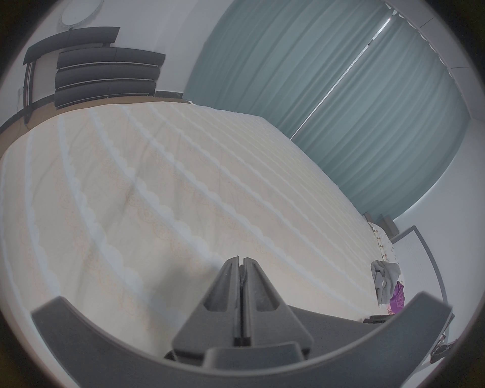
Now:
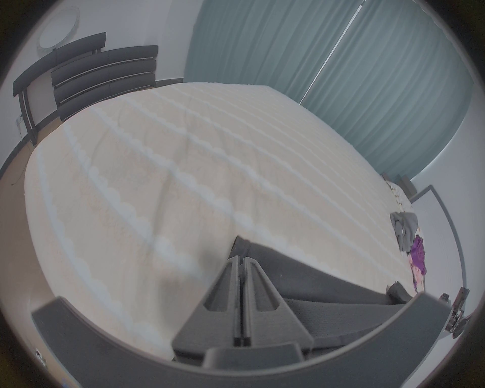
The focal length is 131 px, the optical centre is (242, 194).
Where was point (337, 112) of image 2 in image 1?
[327, 150]
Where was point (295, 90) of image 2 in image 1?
[288, 124]
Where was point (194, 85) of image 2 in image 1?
[177, 108]
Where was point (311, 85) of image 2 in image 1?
[305, 121]
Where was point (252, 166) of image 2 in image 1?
[207, 238]
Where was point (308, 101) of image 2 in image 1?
[300, 136]
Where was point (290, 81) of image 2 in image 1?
[285, 115]
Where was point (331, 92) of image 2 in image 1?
[323, 130]
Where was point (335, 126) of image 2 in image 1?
[323, 163]
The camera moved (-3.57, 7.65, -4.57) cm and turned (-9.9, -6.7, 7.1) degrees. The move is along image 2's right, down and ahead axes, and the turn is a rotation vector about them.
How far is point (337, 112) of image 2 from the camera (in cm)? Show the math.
Match in image 1: (327, 150)
Lens distortion: too large to triangulate
Depth by eye ≈ 100.8 cm
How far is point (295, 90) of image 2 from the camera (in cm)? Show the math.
Match in image 1: (288, 124)
Lens distortion: too large to triangulate
Depth by eye ≈ 105.7 cm
